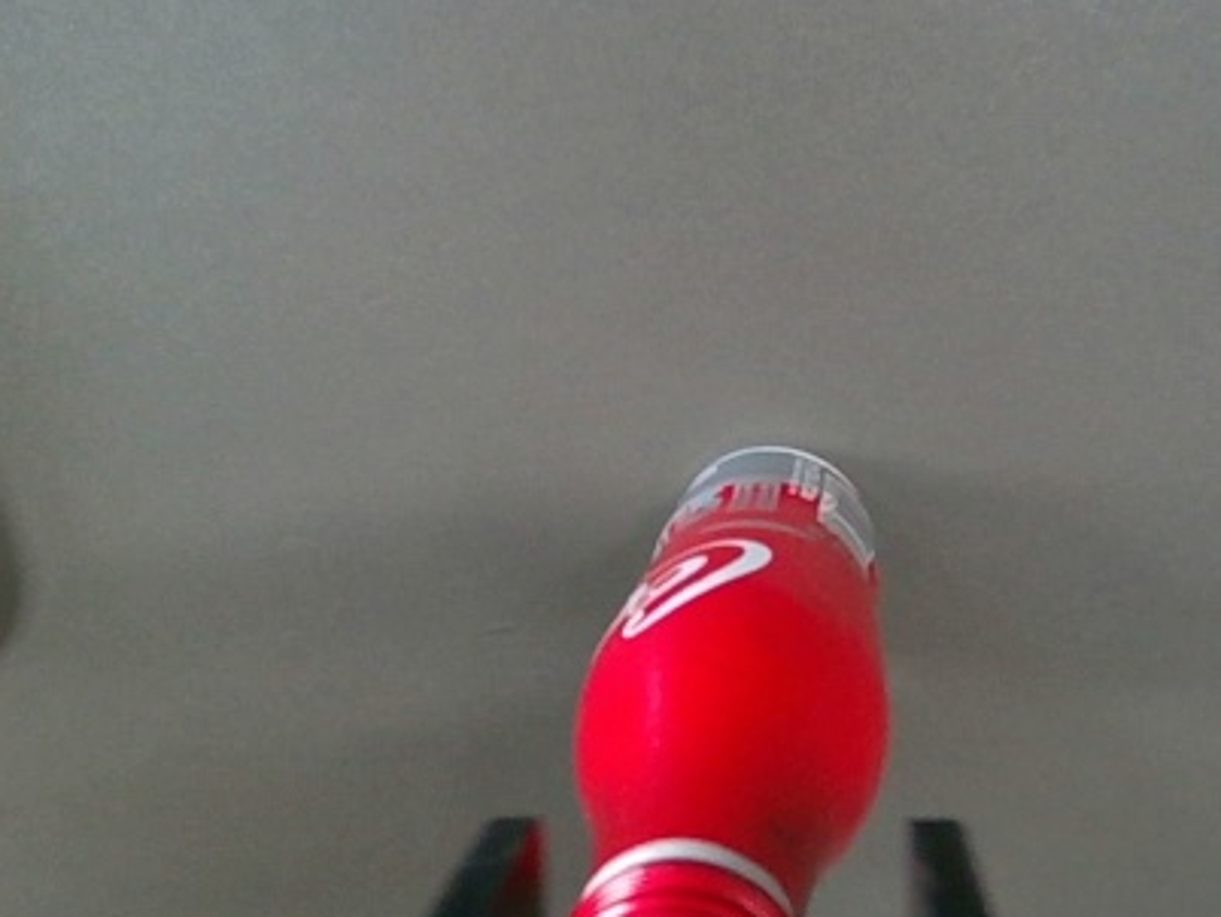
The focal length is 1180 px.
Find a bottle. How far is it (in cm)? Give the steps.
Location: (730, 739)
Edge pixels: (579, 761), (846, 845)
Span in pixels = √((846 - 579)² + (845 - 761)²) = 280 px
True span ≈ 3.7 cm
Depth = focal length · true span / span in pixels = 1180 · 3.7 / 280 = 15.6 cm
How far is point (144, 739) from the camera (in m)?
0.306
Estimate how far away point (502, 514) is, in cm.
28.9
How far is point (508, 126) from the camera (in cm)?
27.0
